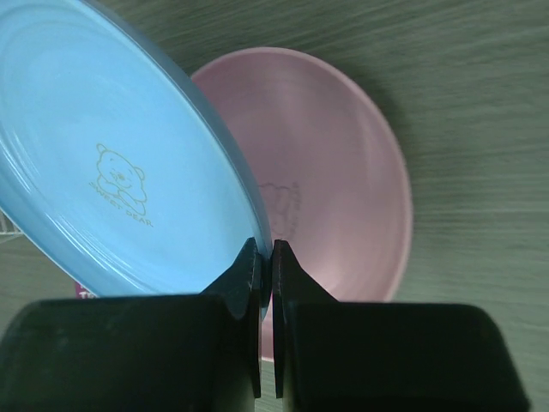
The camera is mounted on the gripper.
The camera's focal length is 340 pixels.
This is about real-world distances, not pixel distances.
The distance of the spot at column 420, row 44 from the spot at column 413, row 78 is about 18 mm.
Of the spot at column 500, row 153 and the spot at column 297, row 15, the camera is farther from the spot at column 297, row 15.
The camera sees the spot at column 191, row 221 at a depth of 164 mm.
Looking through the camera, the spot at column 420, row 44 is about 185 mm away.
